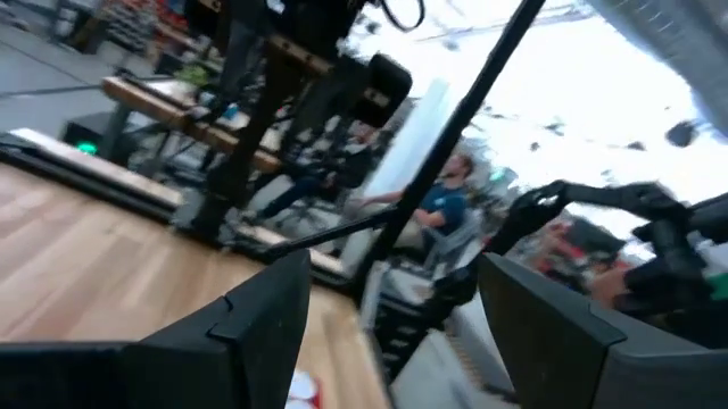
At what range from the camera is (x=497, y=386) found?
2.907 m

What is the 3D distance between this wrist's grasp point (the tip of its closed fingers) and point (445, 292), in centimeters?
89.2

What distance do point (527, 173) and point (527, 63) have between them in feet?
4.107

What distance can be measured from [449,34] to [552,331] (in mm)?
4819

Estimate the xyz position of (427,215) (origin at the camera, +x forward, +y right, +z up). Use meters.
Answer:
(3.119, 0.510, -0.061)

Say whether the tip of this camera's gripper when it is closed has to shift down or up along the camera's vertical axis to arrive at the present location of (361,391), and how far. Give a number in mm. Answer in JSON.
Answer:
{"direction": "down", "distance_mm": 274}

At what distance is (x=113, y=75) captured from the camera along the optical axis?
1.563m

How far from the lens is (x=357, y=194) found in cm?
344.7

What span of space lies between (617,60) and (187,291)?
172.80 inches

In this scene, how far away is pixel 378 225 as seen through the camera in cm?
83.0

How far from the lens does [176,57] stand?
4604mm

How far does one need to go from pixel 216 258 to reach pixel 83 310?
27.2 cm

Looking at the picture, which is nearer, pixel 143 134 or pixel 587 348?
pixel 587 348

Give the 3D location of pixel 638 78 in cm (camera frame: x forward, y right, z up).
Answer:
(354.3, 264.5, 125.8)

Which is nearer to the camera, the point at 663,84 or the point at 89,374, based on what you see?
the point at 89,374

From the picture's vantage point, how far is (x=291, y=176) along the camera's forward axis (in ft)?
10.333

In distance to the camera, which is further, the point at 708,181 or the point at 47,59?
the point at 47,59

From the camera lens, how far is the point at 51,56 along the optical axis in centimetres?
388.4

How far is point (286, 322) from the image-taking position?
83mm

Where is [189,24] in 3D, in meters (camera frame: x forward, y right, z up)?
(0.298, -0.145, 0.150)

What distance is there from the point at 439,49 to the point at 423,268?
2.737m

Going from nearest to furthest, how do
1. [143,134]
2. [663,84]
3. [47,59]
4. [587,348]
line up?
[587,348] < [143,134] < [663,84] < [47,59]

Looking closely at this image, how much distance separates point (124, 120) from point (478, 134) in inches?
148.64

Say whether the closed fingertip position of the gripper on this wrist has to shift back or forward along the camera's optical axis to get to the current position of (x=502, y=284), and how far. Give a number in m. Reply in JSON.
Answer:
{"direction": "back", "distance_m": 0.017}

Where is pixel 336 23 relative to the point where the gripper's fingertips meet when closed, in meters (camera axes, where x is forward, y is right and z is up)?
(0.178, -0.034, 0.164)

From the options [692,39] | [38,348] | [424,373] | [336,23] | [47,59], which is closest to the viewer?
[38,348]

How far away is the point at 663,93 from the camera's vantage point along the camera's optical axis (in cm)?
347.8
